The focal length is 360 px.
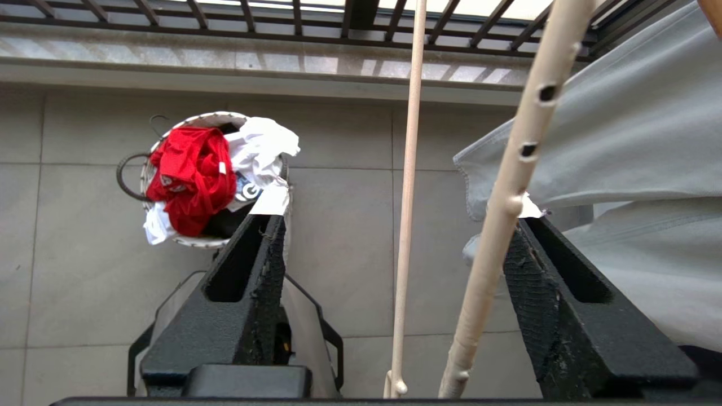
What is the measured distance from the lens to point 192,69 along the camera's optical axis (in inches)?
40.29

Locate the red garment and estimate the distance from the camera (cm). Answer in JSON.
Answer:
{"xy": [192, 168], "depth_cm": 85.9}

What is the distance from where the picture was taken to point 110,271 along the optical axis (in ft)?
3.990

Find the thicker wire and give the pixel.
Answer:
[507,192]

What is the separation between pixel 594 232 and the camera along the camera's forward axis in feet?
1.842

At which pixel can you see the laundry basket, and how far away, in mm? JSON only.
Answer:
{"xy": [195, 242], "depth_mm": 947}

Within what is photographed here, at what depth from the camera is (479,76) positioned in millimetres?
1109

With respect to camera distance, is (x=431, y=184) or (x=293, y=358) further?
(x=431, y=184)

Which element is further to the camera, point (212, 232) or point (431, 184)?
point (431, 184)

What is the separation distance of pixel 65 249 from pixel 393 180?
3.684 ft

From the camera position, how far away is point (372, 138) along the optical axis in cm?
131.7

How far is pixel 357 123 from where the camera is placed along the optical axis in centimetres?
131.1

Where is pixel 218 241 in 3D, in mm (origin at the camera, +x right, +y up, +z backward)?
(-380, -100, -961)

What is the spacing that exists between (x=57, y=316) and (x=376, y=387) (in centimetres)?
109.2

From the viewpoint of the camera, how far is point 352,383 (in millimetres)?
1293

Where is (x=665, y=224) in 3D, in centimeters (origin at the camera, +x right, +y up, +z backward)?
(36.1, -2.5, -43.6)

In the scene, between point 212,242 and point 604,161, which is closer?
point 604,161

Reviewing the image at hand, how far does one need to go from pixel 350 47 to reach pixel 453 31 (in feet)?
0.966

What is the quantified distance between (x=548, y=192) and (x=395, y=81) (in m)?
0.634

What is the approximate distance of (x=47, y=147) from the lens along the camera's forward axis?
1204 mm
